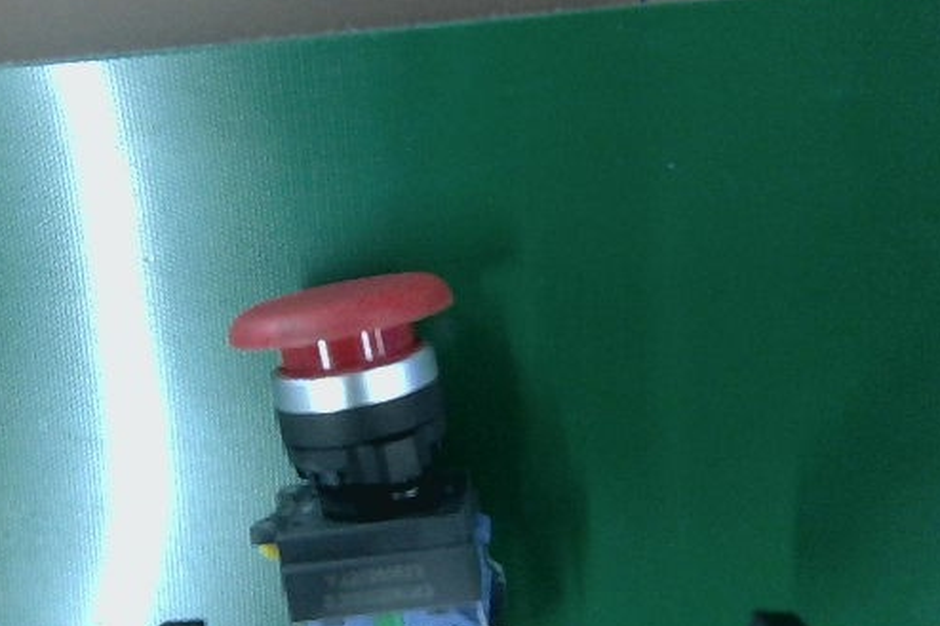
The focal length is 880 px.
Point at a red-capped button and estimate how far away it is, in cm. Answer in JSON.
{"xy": [351, 326], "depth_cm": 15.0}
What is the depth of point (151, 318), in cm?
18.0
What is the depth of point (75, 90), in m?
0.18
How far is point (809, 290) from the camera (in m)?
0.16
